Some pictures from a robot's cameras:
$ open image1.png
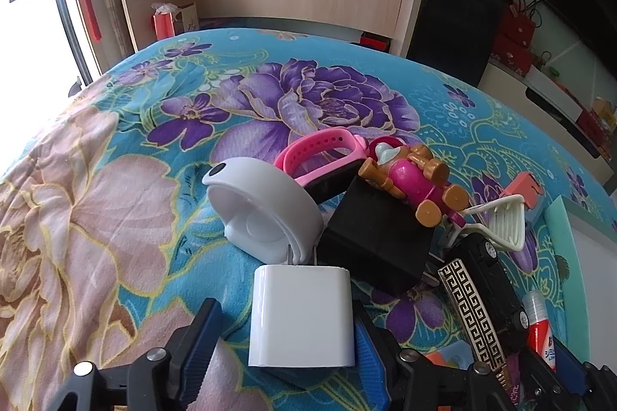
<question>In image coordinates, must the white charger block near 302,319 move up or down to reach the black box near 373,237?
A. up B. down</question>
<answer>A. up</answer>
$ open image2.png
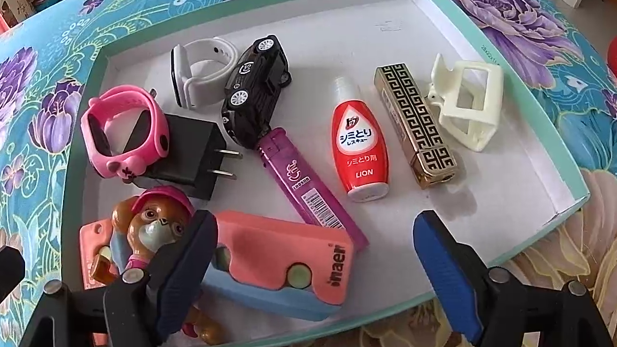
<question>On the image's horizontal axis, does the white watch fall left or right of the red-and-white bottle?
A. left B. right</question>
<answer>A. left</answer>
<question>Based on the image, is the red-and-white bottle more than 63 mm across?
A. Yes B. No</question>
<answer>B. No</answer>
